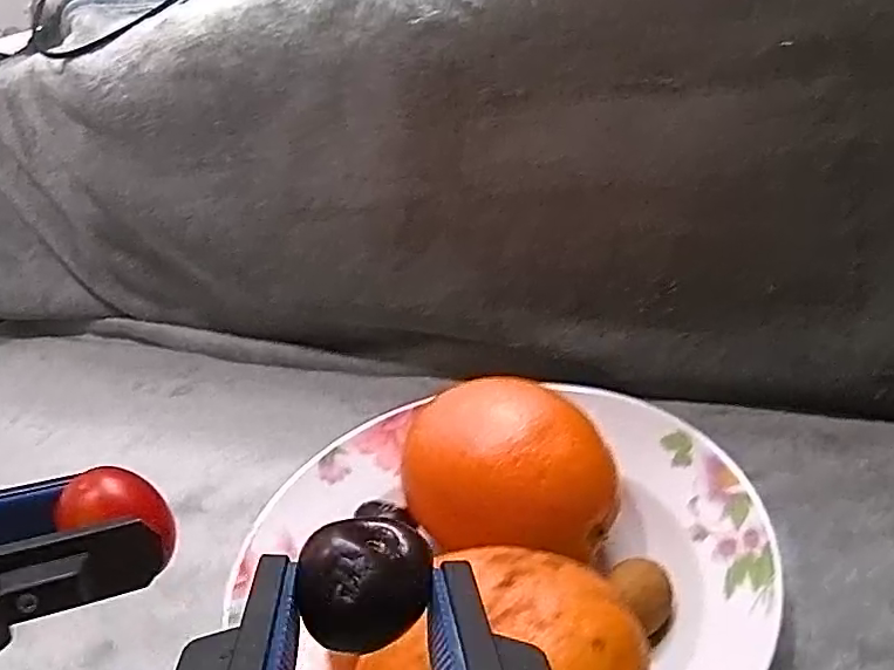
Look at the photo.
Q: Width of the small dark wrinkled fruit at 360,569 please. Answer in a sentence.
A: To fit around the small dark wrinkled fruit at 360,569, the fingers should spread 0.9 in.
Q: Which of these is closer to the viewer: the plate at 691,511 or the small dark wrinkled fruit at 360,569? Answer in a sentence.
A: Weighing the plate at 691,511 against the small dark wrinkled fruit at 360,569 for camera distance, the nearer is the small dark wrinkled fruit.
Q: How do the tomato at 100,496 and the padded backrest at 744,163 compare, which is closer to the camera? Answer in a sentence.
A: Checking the tomato at 100,496 against the padded backrest at 744,163, the one with less depth is the tomato.
